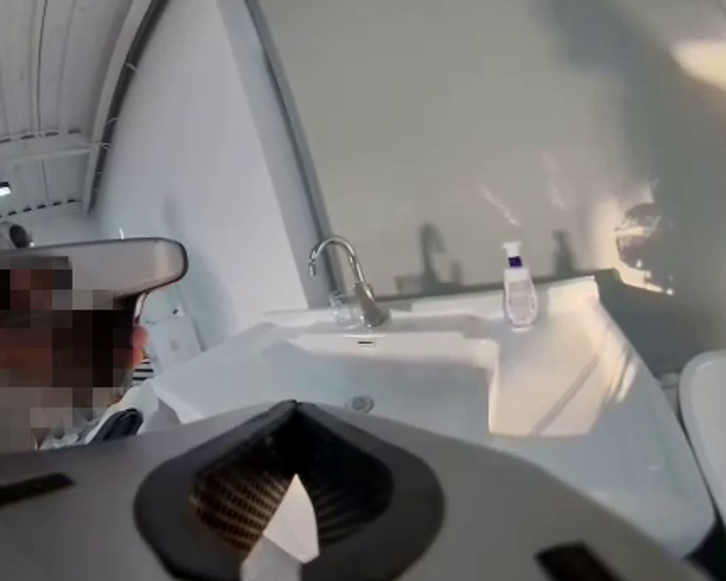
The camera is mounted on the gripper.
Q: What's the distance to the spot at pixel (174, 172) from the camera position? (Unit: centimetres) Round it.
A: Depth: 105 centimetres.
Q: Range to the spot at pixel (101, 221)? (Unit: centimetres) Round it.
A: Close to 220 centimetres.
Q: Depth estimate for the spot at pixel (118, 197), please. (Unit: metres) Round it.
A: Approximately 1.62 metres.
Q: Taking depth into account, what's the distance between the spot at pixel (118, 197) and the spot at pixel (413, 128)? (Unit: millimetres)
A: Close to 2628 millimetres.
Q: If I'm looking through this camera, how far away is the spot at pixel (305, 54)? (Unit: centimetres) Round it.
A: About 71 centimetres from the camera.
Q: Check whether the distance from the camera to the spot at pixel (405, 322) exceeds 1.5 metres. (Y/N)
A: N
